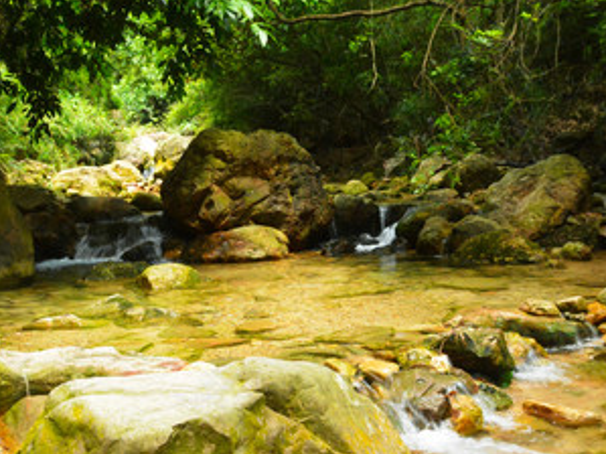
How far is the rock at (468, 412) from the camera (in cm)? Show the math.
Edges: (466, 394), (466, 436)
True size ≈ 21.7 cm
Apparent size = 436 − 394 = 42 px
Focal length ≈ 610 px
Distance = focal length × true size / apparent size = 610 × 21.7 / 42 = 315.2 cm
